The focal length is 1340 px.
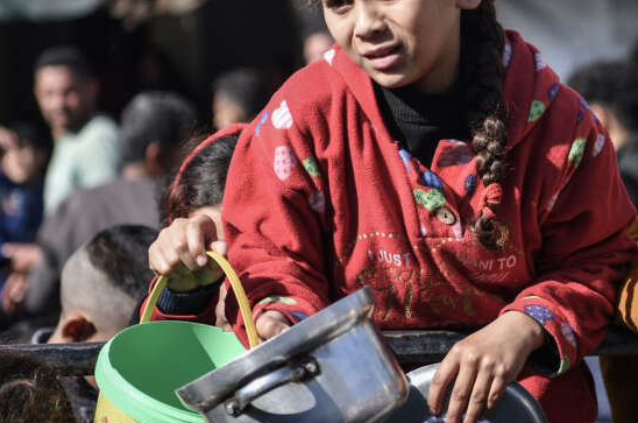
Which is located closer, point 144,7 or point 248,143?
point 248,143

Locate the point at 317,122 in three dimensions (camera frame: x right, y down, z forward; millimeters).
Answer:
(-3, -149, 2253)

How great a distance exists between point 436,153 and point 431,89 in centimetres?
12

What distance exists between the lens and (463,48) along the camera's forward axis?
2334 mm

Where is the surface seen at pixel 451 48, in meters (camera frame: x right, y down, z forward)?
(0.22, -0.28, 2.27)

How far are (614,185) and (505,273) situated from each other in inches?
9.7

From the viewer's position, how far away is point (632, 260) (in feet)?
7.40

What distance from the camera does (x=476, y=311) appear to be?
2.24 m

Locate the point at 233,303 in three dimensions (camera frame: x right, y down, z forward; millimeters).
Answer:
(-143, 154, 2260)

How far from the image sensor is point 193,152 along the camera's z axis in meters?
2.93

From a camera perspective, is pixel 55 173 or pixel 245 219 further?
pixel 55 173

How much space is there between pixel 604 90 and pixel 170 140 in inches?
75.8

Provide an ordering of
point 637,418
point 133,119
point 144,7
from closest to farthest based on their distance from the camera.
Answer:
1. point 637,418
2. point 133,119
3. point 144,7

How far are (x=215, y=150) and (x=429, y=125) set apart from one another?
2.52ft

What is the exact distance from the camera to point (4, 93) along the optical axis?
11375mm

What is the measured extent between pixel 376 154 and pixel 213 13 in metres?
9.17

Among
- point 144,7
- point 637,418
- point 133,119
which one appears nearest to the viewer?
point 637,418

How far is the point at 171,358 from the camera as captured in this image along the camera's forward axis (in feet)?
6.78

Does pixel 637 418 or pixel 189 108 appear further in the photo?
pixel 189 108

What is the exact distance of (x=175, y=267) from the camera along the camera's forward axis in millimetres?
2114

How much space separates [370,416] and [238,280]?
271 millimetres

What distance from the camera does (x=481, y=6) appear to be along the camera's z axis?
236cm

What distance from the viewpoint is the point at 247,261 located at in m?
2.20
